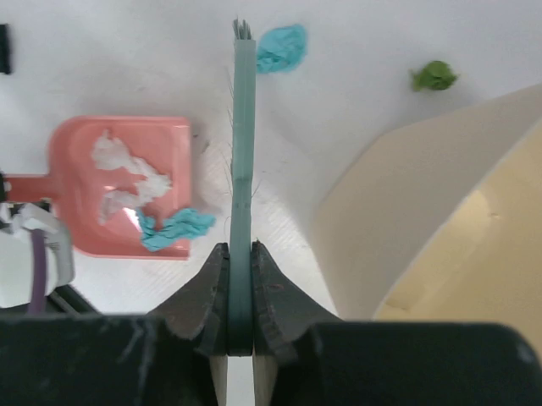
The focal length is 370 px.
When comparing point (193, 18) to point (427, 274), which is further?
point (427, 274)

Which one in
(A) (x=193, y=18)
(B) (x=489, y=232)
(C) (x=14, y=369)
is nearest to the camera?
(C) (x=14, y=369)

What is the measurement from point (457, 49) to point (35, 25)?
46.1 centimetres

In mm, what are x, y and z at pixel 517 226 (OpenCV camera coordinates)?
(260, 25, 404)

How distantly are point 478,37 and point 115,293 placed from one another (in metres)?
0.499

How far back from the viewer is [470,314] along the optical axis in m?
0.412

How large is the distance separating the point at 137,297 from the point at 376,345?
44.0 cm

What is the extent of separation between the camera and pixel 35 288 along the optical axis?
0.193 meters

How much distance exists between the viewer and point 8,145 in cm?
39.7

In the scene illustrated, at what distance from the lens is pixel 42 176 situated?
13.02 inches

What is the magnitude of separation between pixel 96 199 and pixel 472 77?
1.410 ft

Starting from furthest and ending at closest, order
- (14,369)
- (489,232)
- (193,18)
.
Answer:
(489,232) → (193,18) → (14,369)

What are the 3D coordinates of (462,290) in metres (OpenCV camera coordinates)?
(0.217, 0.100, 0.430)

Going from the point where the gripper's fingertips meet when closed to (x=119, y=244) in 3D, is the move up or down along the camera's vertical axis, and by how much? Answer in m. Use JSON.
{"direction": "down", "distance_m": 0.028}

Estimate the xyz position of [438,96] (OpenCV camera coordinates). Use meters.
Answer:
(0.182, -0.116, 0.412)

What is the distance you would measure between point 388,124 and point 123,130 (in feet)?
0.948

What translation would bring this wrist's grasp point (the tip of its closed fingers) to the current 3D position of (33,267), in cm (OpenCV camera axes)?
(-12.1, 1.7, 4.5)

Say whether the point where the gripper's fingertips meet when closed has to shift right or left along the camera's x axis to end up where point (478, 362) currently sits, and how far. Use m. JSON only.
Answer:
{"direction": "right", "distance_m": 0.030}

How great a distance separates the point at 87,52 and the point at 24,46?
0.071 meters

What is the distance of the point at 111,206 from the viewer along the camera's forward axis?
39.3 cm

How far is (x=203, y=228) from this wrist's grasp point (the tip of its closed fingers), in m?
0.270

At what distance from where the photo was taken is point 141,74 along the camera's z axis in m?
0.394

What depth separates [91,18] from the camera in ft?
1.260

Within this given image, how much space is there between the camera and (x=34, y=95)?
391mm

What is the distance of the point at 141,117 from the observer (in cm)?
36.9

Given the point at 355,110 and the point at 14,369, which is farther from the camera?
the point at 355,110

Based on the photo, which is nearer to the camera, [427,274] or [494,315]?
[494,315]
